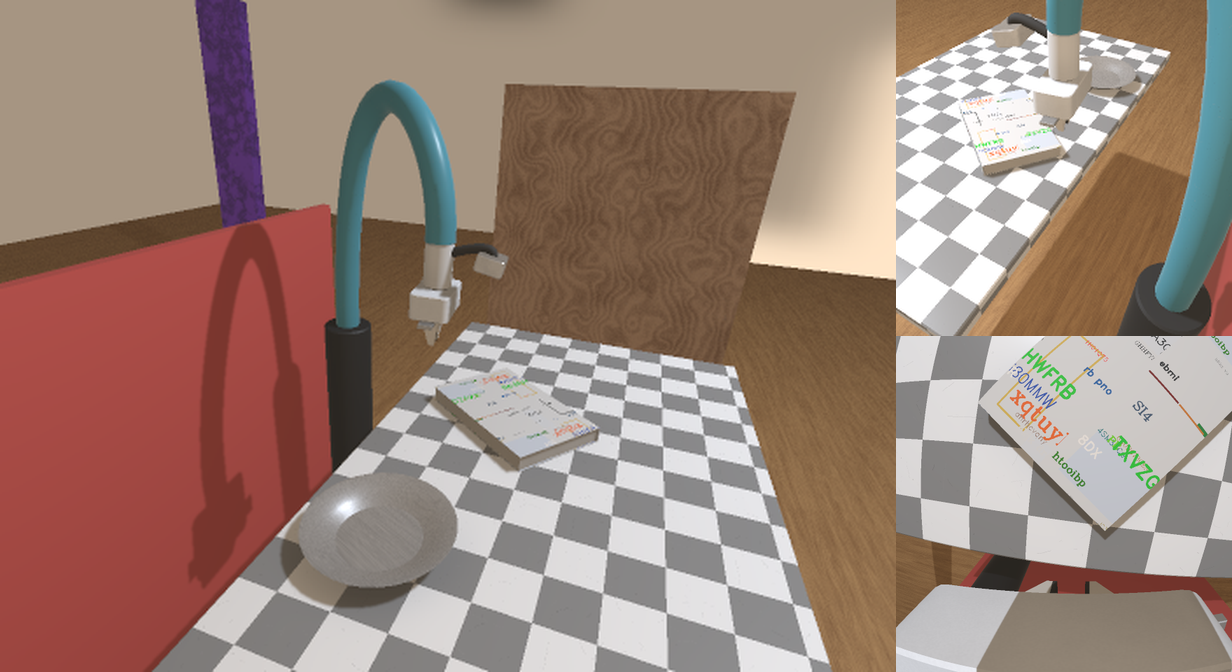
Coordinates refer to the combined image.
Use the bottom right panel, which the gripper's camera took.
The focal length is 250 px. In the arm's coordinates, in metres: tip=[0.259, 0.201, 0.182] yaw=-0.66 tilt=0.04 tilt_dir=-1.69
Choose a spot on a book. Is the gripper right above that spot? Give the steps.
Book: at (1119, 408)
Going straight down, the gripper lands at: (1076, 533)
Error right in the picture ≈ 0.033 m
Error up in the picture ≈ 0.101 m
Picture right, in the arm's axes = (cos(yaw), sin(yaw)) = (cos(-0.66), sin(-0.66)) = (0.790, -0.613)
Picture up, in the arm's axes = (-sin(yaw), cos(yaw)) = (0.613, 0.790)
Move = error right × picture right + error up × picture up = 0.033 × (0.790, -0.613) + 0.101 × (0.613, 0.790) = (0.088, 0.060) m
Goal = tip + move = (0.259, 0.201) + (0.088, 0.060) = (0.347, 0.261) m
Length of the move = √(0.088² + 0.060²) = 0.107 m
Lined up (within 0.02 m)? 0.107 ≥ 0.02, so no
